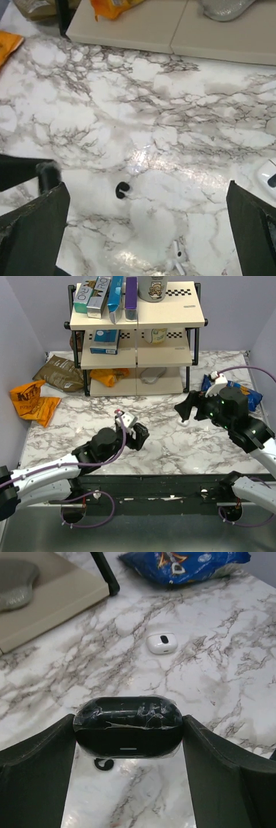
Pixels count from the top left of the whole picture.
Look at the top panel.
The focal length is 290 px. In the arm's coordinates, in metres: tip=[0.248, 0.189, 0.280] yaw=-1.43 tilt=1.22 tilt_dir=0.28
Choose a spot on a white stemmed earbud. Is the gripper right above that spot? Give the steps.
White stemmed earbud: at (177, 257)
Going straight down, the gripper lands at: (228, 226)
Offset right in the picture ≈ -0.068 m
Offset up in the picture ≈ -0.038 m
Picture right, in the arm's axes = (cos(yaw), sin(yaw)) = (cos(-1.43), sin(-1.43)) = (0.140, -0.990)
Picture up, in the arm's axes = (-sin(yaw), cos(yaw)) = (0.990, 0.140)
Move = offset right * picture right + offset up * picture up = -0.068 * (0.140, -0.990) + (-0.038) * (0.990, 0.140) = (-0.047, 0.062) m
Goal = tip + move = (0.248, 0.189) + (-0.047, 0.062) = (0.201, 0.251) m
Length of the move = sqrt((-0.047)^2 + 0.062^2) = 0.078 m
Lined up (within 0.02 m)? 0.078 >= 0.02, so no
